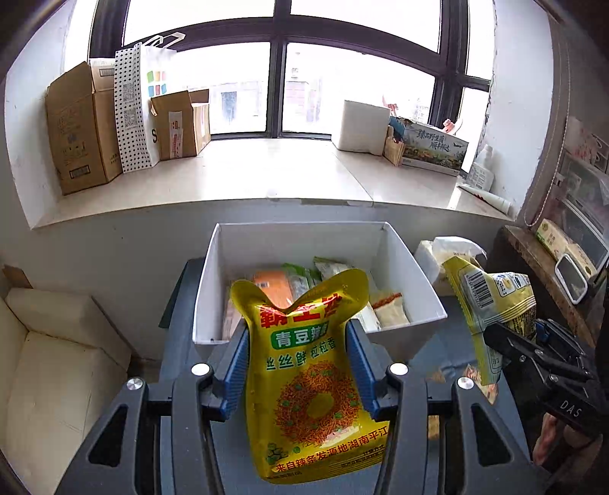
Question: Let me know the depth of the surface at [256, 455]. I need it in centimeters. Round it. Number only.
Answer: 9

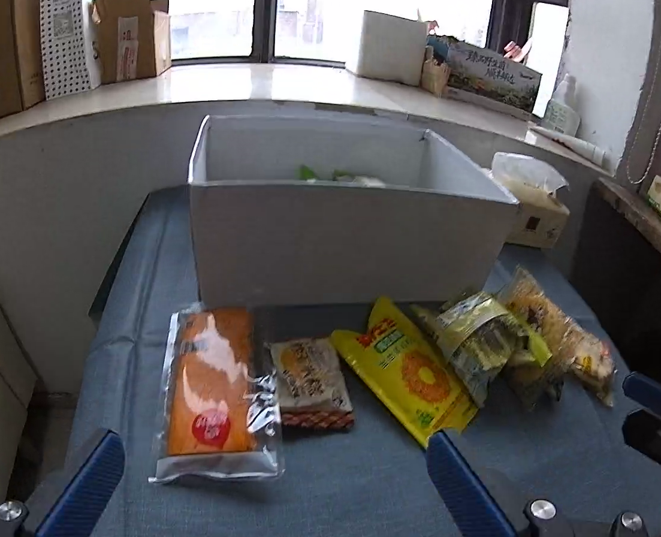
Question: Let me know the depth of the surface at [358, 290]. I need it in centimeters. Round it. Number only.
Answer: 33

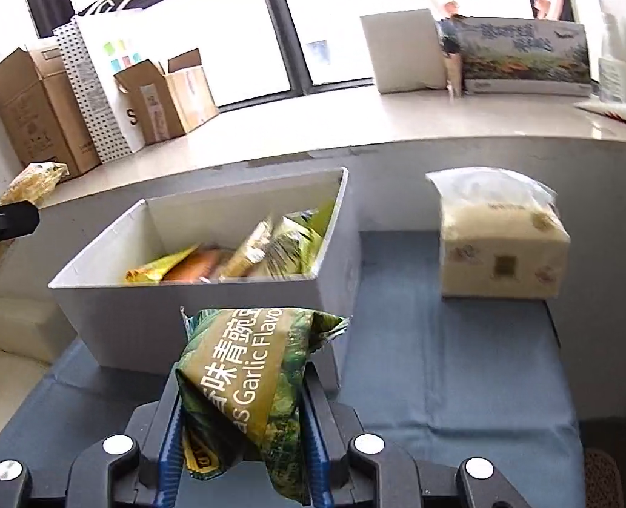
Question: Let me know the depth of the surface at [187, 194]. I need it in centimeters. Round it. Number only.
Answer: 46

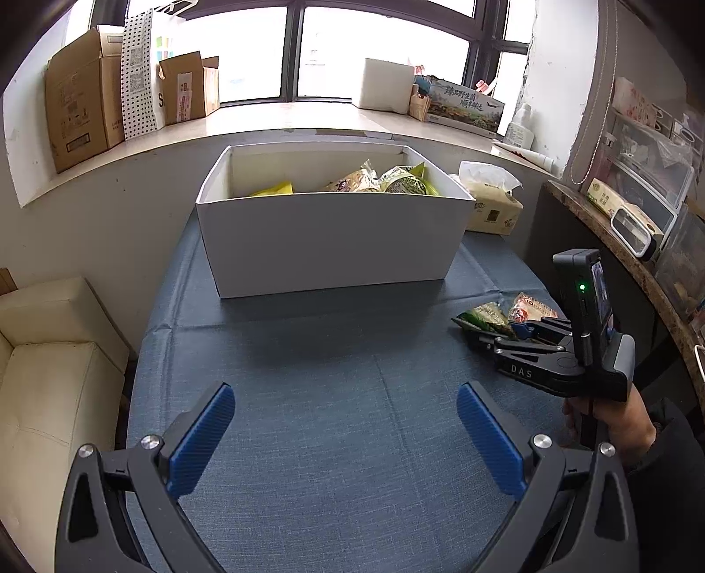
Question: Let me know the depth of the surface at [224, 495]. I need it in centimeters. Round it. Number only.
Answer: 15

